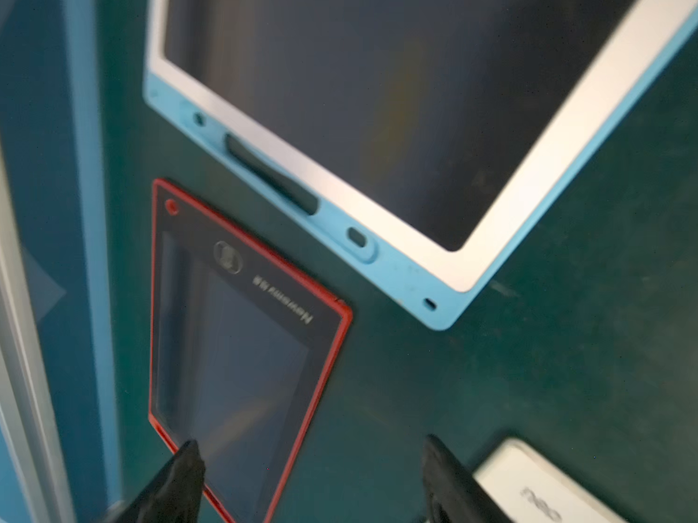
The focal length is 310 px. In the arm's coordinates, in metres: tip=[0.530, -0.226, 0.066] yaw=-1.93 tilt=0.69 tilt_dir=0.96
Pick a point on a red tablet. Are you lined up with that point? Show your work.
Red tablet: pixel (250, 327)
Where the gripper would land if lowered vertically: (380, 365)
Gap right in the picture ≈ -0.078 m
Gap up in the picture ≈ -0.008 m, after correcting for the viewing angle (in raw pixels, the point is above the landing spot)
Picture right, in the arm's axes = (cos(yaw), sin(yaw)) = (cos(-1.93), sin(-1.93)) = (-0.352, -0.936)
Picture up, in the arm's axes = (-sin(yaw), cos(yaw)) = (0.936, -0.352)
Move = gap right × picture right + gap up × picture up = -0.078 × (-0.352, -0.936) + (-0.008) × (0.936, -0.352) = (0.020, 0.076) m
Target = tip + move = (0.530, -0.226) + (0.020, 0.076) = (0.550, -0.150) m
Distance to move = √(0.020² + 0.076²) = 0.079 m
Lined up (within 0.02 m)? 0.079 ≥ 0.02, so no
